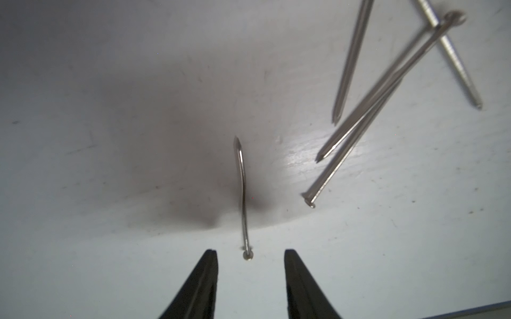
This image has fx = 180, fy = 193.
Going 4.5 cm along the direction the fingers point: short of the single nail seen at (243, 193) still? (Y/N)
N
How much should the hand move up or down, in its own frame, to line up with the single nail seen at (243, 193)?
up: 2.4 cm
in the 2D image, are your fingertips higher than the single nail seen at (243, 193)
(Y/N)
N
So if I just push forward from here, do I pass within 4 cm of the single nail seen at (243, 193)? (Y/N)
Y
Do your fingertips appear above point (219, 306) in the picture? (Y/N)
Y
